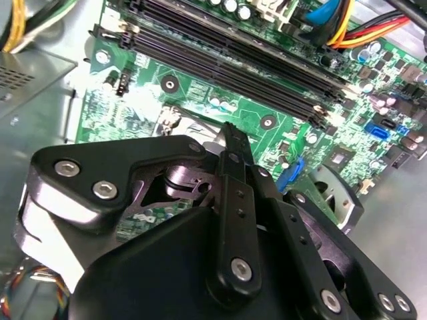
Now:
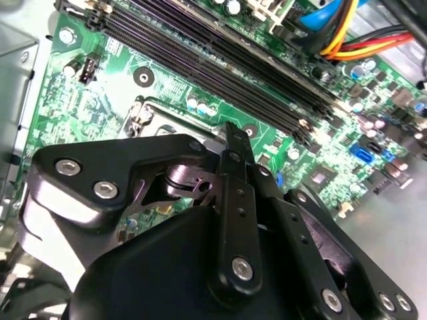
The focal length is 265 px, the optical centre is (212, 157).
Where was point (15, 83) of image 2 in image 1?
[61, 103]
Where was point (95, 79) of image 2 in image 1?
[128, 91]
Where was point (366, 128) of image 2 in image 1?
[378, 106]
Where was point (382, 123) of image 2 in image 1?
[393, 100]
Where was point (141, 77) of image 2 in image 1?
[167, 84]
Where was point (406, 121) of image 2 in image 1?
[417, 95]
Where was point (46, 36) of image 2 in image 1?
[83, 59]
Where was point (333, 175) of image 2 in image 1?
[352, 154]
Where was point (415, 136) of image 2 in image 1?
out of view
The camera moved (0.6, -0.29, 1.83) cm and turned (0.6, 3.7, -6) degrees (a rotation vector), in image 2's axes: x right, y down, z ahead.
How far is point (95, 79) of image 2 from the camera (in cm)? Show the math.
Match in image 1: (128, 91)
Lens distortion: small
With the camera's turn undone = (128, 91) rotated by (-0.6, -3.7, 6) degrees = (116, 83)
Shift in x = 116 - 95 = 21 px
Pixels from centre = 116 - 212 = -96 px
Depth = (focal length * move right - pixels from centre * move ahead) / shift = (265 * 0.6 - (-96) * 1.83) / 21 = (159 - (-175.68)) / 21 = 334.68 / 21 = 15.9 cm
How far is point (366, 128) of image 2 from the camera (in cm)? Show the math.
Match in image 1: (378, 106)
Lens distortion: small
With the camera's turn undone = (378, 106) rotated by (-0.6, -3.7, 6) degrees = (359, 127)
Shift in x = 359 - 366 = -7 px, too small to triangulate
Estimated depth: about 17.3 cm
